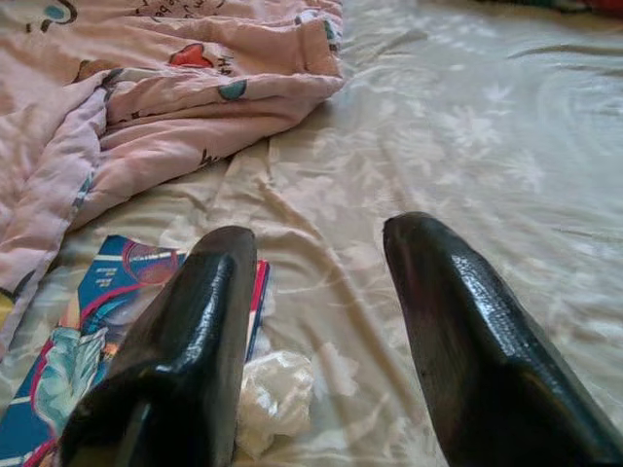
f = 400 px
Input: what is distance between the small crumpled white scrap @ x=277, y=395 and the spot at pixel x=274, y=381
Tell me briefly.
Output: Roughly 0.9 cm in a straight line.
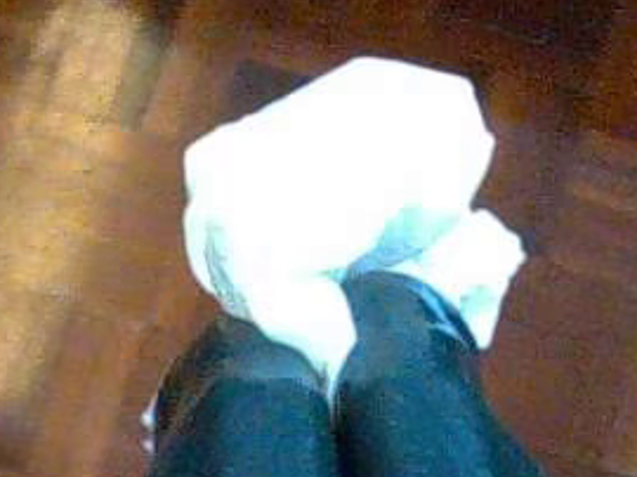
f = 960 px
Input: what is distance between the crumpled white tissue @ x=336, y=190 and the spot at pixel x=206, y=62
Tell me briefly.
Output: Roughly 63.0 cm in a straight line.
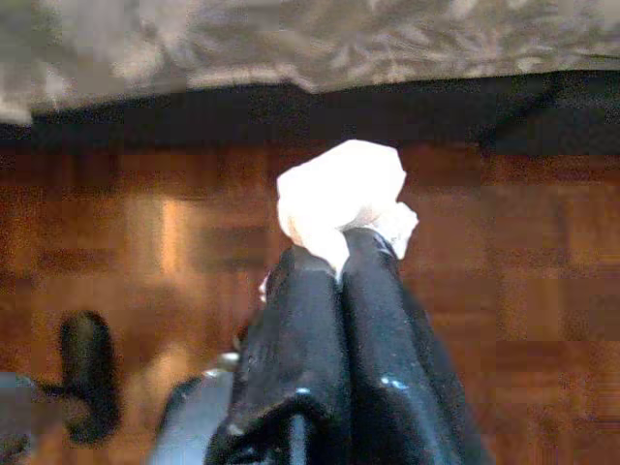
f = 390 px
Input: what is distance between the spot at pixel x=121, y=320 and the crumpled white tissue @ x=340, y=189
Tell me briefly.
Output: Roughly 69.5 cm in a straight line.
